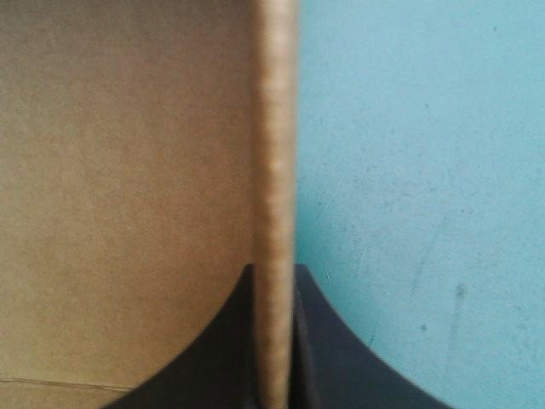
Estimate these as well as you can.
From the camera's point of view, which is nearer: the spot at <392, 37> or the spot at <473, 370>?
spot at <473, 370>

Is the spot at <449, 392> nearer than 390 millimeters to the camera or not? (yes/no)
yes

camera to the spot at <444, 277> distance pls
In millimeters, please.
311

